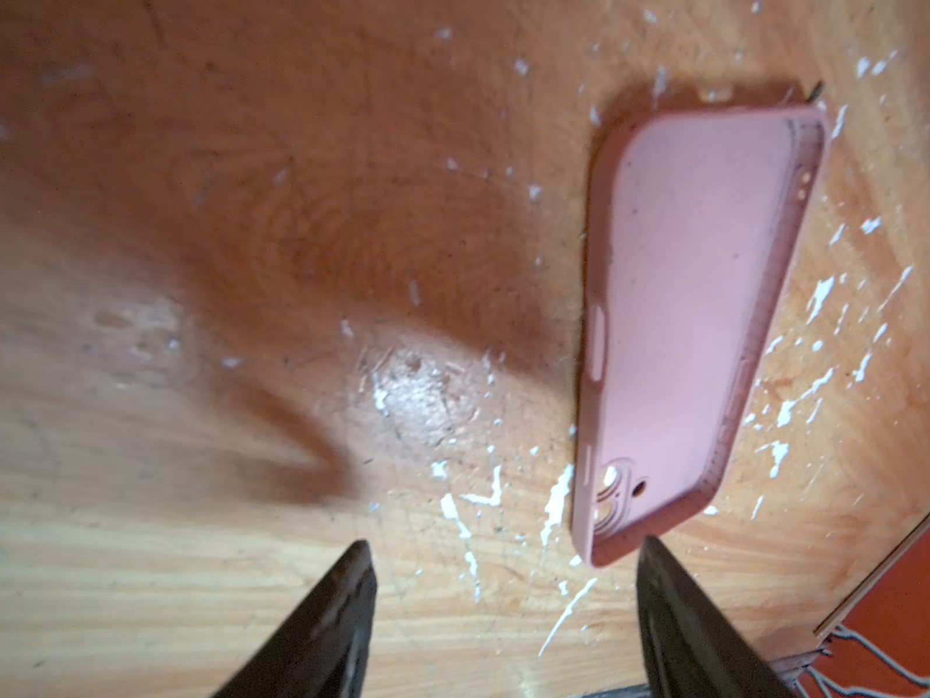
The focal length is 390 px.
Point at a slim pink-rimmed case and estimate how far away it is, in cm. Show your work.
Position in the image: (704, 180)
Opposite edges: (582, 558), (726, 108)
Apparent span = √((726 - 582)² + (558 - 108)²) = 472 px
True span ≈ 14.2 cm
Distance = focal length × true span / apparent span = 390 × 14.2 / 472 = 11.7 cm
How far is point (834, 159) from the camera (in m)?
0.13
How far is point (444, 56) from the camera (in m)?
0.07
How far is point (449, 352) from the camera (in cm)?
10.0
